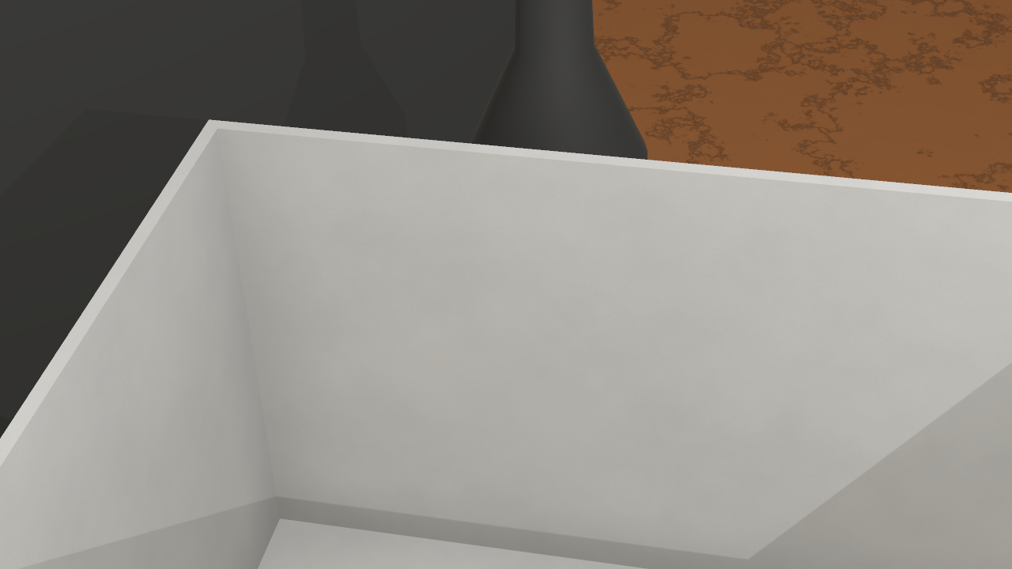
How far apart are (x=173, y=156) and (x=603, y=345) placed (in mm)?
471

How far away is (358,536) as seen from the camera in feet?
2.618

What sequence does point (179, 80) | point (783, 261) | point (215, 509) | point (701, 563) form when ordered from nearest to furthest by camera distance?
point (783, 261) < point (215, 509) < point (701, 563) < point (179, 80)

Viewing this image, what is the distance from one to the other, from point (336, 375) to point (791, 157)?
184.1cm

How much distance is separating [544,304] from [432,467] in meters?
0.113

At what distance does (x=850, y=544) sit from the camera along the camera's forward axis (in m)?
0.740

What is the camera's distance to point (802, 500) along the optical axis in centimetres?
73.0

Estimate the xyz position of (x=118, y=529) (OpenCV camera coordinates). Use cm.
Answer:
(-14.0, 8.9, 62.2)

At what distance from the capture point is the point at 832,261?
65.2cm

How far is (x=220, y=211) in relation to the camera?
69.0cm

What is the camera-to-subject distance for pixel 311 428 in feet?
2.519

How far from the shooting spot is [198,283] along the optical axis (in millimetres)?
673

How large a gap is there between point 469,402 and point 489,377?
18 millimetres

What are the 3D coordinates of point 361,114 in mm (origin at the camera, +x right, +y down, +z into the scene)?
(-96, -113, 1144)

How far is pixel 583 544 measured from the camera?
775 millimetres

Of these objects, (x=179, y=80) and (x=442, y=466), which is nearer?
(x=442, y=466)

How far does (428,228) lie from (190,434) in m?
0.125

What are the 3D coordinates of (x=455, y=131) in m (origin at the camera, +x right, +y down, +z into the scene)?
(-0.035, -0.106, 1.193)

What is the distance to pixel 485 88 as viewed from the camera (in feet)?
3.891

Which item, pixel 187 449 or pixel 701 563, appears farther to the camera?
pixel 701 563

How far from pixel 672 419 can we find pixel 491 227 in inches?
4.58

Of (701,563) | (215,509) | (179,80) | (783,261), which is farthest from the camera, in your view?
(179,80)

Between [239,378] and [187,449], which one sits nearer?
[187,449]
